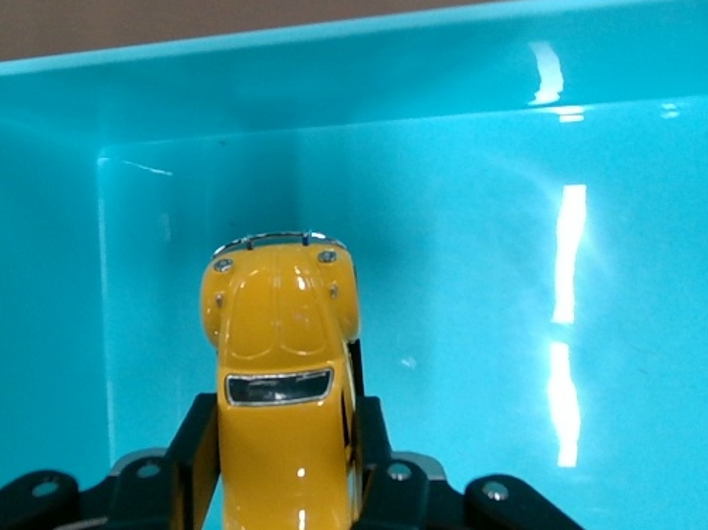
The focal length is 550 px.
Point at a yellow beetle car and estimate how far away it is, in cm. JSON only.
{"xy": [278, 291], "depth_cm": 14.9}
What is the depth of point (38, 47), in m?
0.28
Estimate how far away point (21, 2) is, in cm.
28.4
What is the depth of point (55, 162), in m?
0.25
